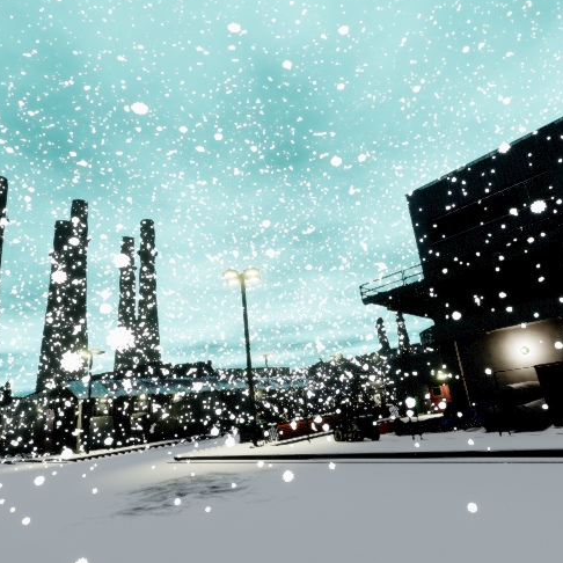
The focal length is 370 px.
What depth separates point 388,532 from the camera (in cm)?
548

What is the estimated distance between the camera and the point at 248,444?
22.3 m

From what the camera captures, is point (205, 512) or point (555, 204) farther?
point (555, 204)

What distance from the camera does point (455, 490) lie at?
7.20m

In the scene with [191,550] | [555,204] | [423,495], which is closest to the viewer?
[191,550]

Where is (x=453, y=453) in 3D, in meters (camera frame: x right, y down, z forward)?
(5.06, 5.07, 10.22)

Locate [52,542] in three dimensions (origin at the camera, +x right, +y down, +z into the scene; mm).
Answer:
(-4670, 5429, 7766)

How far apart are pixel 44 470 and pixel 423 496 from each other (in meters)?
28.5

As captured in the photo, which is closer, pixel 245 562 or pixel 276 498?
pixel 245 562

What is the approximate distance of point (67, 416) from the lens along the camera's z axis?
44033mm

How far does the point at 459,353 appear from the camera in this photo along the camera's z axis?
69.7 feet

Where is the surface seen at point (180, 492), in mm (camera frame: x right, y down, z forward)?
(-3025, 6490, 11234)

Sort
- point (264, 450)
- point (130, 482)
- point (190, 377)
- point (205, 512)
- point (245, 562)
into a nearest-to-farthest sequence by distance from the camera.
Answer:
point (245, 562), point (205, 512), point (130, 482), point (264, 450), point (190, 377)

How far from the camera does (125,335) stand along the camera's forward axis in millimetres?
2443

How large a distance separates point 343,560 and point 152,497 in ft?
27.5

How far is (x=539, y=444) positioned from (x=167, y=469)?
1536 centimetres

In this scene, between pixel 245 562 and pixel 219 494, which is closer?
pixel 245 562

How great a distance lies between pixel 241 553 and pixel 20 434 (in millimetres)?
62746

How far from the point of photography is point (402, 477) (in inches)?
354

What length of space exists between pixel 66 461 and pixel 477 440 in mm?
33279

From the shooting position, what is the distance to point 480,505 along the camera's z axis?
6.06m

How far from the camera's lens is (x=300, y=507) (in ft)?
25.0

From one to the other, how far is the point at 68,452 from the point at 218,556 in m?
2.77
